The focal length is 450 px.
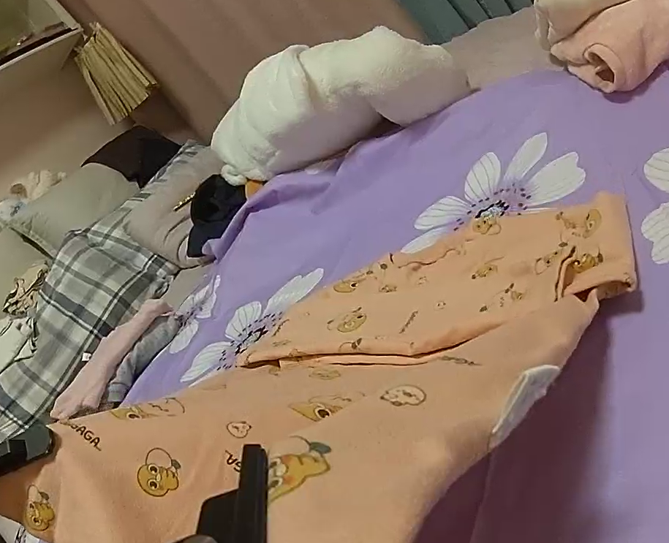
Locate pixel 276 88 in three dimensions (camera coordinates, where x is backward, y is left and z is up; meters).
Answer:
(-0.684, 0.084, 0.300)

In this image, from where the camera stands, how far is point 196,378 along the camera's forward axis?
23.27 inches

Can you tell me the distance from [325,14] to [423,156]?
1.00 m

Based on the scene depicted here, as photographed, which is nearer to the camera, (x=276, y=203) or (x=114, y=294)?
(x=276, y=203)

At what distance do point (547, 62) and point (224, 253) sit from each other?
0.71m

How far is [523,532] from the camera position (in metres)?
0.19

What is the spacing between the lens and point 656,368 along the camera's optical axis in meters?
0.21

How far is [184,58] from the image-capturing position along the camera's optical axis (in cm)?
159.9

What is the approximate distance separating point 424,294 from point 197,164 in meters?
1.06

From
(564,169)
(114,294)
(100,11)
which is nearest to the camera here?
(564,169)

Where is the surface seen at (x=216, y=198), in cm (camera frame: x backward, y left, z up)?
(-95.6, 25.5, 16.5)

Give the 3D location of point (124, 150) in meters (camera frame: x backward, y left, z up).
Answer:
(-1.560, 0.785, 0.494)

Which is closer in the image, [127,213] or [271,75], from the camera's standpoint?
[271,75]

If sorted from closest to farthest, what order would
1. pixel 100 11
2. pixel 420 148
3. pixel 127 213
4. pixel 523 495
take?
pixel 523 495 < pixel 420 148 < pixel 127 213 < pixel 100 11

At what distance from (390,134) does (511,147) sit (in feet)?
0.74

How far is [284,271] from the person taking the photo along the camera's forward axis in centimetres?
70.1

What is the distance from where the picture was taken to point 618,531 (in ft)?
0.51

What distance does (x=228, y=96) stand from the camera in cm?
167.8

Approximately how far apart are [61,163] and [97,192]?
350 mm

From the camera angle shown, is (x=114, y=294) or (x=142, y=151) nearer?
(x=114, y=294)

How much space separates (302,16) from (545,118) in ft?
3.77

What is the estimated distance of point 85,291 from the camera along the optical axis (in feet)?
3.26

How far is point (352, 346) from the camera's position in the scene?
15.18 inches
